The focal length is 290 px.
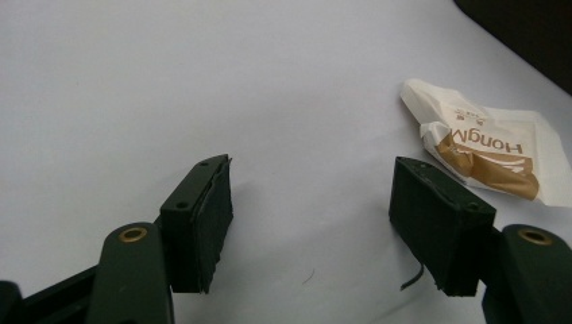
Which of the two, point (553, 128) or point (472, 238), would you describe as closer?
point (472, 238)

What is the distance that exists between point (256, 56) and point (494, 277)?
12.9cm

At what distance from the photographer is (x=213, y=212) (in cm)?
7.7

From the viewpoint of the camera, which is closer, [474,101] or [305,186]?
[305,186]

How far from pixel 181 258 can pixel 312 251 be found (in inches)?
1.89

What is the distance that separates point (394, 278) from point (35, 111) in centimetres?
16.4

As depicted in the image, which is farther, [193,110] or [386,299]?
[193,110]

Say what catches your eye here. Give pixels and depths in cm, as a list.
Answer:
- packet [493,153]: 11.3 cm

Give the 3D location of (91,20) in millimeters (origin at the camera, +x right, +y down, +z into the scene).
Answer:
(-107, -78, 160)

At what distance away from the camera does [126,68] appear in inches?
5.62

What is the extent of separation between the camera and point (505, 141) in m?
0.117

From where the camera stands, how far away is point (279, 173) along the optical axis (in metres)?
0.115

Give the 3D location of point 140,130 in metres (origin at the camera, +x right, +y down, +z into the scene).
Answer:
(-0.062, -0.014, 0.125)

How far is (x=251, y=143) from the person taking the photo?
122 mm

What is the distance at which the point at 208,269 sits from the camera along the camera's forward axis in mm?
72

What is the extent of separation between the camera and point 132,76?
0.460 ft

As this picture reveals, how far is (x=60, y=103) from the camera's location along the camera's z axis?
0.434 ft
